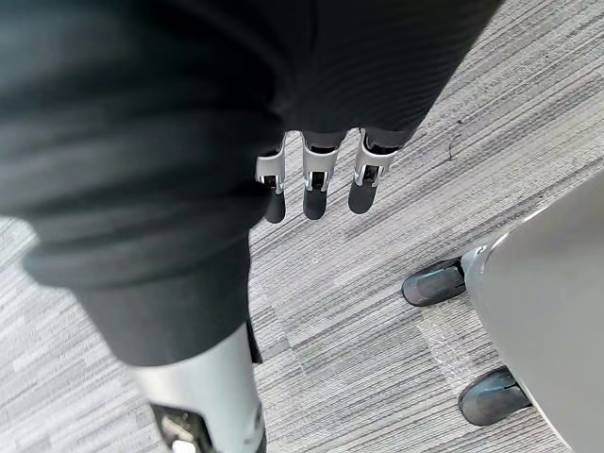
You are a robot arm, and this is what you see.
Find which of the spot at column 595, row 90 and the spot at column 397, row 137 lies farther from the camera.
spot at column 595, row 90
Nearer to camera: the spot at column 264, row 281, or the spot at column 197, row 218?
spot at column 197, row 218
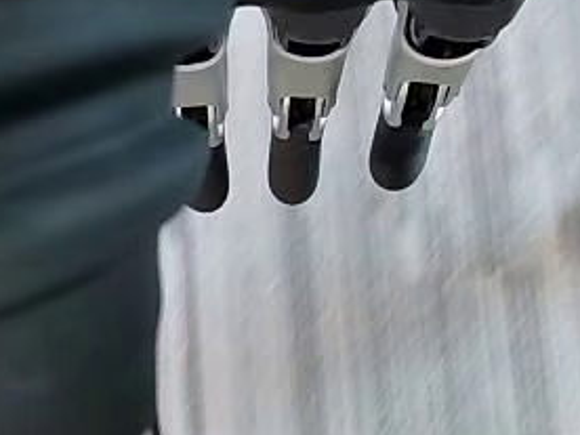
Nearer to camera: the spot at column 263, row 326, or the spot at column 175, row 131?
spot at column 175, row 131
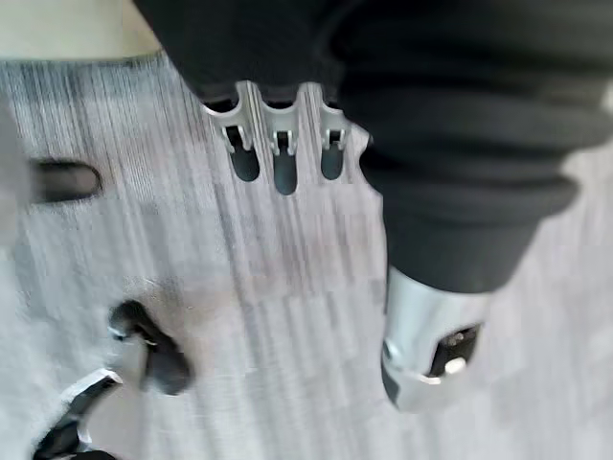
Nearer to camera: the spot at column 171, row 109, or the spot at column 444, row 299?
spot at column 444, row 299
